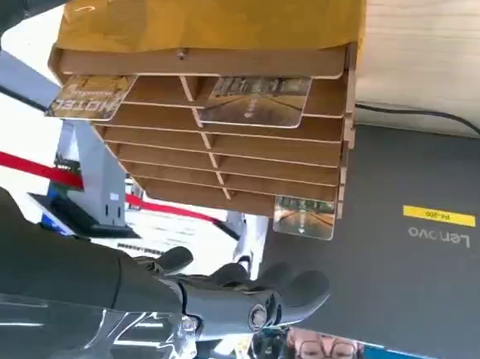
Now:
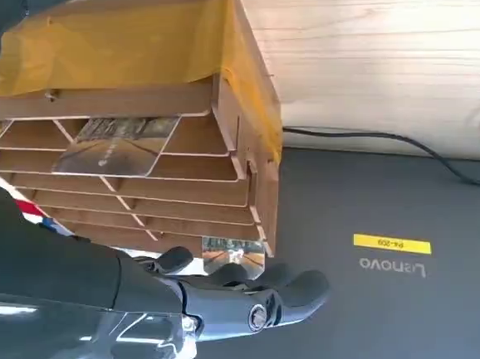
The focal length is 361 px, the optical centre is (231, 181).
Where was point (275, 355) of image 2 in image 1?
[331, 308]
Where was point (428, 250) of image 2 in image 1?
[472, 223]
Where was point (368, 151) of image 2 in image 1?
[418, 129]
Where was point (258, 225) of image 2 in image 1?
[341, 186]
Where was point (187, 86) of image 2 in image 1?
[321, 52]
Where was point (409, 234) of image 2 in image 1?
[456, 207]
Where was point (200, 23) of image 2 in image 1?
out of view
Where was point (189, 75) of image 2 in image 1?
[324, 42]
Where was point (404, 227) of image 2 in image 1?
[451, 202]
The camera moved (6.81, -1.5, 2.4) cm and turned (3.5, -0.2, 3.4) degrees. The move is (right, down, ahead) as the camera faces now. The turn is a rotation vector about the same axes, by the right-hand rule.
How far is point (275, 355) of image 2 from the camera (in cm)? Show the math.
In image 1: (331, 308)
Lens distortion: small
Corrected for the turn = (331, 308) rotated by (-3.5, 0.2, -3.4) degrees = (343, 327)
Shift in x = 343 - 275 = 68 px
Pixels from centre = 343 - 231 = 112 px
Depth = (focal length × move right - pixels from centre × move ahead) / shift = (361 × 6.81 - 112 × 2.4) / 68 = (2458.41 - 268.8) / 68 = 2189.61 / 68 = 32.2 cm
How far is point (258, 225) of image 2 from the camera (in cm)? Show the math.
In image 1: (341, 186)
Lens distortion: small
Corrected for the turn = (341, 186) rotated by (-3.5, 0.2, -3.4) degrees = (343, 202)
Shift in x = 343 - 258 = 85 px
Pixels from centre = 343 - 231 = 112 px
Depth = (focal length × move right - pixels from centre × move ahead) / shift = (361 × 6.81 - 112 × 2.4) / 85 = (2458.41 - 268.8) / 85 = 2189.61 / 85 = 25.8 cm
